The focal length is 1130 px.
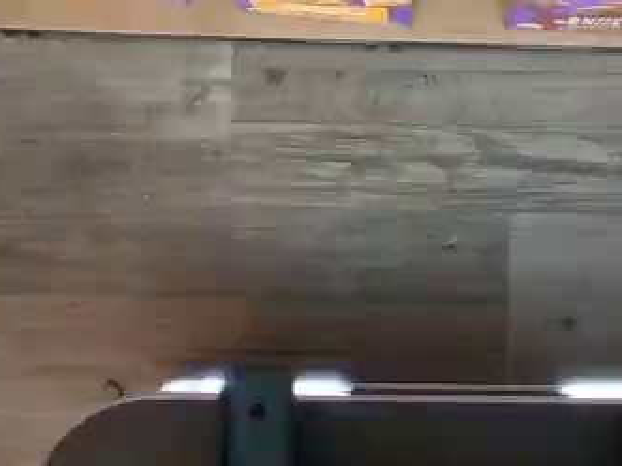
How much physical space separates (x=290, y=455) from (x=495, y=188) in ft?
1.39

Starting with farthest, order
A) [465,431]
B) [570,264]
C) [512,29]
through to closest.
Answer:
[570,264] > [512,29] > [465,431]

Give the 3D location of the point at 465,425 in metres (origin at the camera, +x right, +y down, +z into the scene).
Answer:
(0.091, 0.114, 0.664)

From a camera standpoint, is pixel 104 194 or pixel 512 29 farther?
pixel 104 194

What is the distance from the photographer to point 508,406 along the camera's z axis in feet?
2.18

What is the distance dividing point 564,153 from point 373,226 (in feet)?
0.59

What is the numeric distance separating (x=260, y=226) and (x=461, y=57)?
0.23 metres

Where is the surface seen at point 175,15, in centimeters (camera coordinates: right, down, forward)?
(-11.1, -17.8, 94.2)

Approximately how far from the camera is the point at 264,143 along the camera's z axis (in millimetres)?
1005

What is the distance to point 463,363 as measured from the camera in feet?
3.25

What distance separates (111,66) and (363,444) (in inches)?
19.25

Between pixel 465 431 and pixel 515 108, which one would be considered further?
pixel 515 108

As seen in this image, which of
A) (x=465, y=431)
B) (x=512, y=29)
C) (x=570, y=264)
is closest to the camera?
(x=465, y=431)

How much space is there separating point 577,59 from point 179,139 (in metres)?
0.36

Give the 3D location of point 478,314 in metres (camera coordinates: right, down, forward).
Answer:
(0.147, 0.072, 0.988)

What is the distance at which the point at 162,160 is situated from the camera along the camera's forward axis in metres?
1.01

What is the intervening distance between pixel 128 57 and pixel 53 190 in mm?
136

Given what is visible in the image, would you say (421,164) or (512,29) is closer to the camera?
(512,29)

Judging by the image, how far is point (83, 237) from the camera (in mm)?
1023

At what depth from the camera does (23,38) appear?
102.5cm

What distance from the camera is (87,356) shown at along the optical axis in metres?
1.02

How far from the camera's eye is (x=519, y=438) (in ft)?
2.17

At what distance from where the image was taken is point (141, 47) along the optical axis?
1.01 meters
